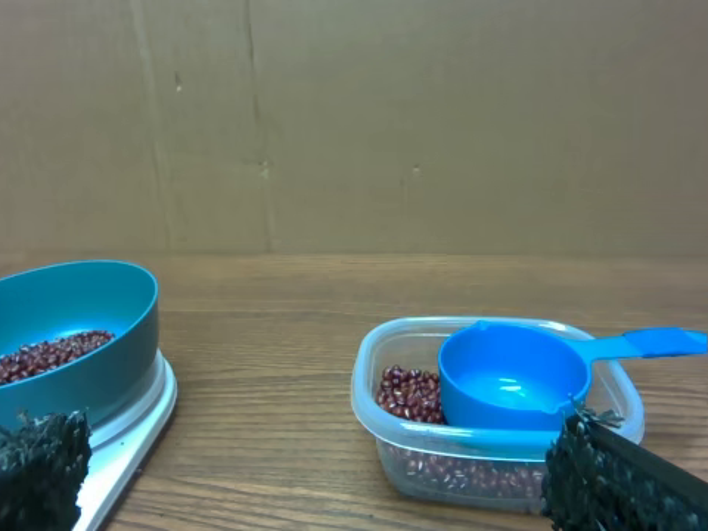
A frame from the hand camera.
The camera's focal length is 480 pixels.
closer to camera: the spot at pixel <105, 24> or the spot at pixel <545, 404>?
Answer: the spot at pixel <545, 404>
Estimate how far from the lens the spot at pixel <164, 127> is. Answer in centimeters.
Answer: 60.1 cm
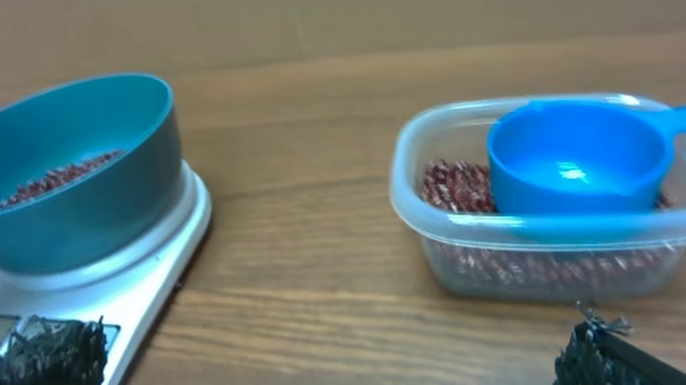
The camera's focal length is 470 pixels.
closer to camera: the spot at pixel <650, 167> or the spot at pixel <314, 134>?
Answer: the spot at pixel <650, 167>
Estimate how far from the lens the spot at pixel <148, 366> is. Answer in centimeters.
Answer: 27.0 cm
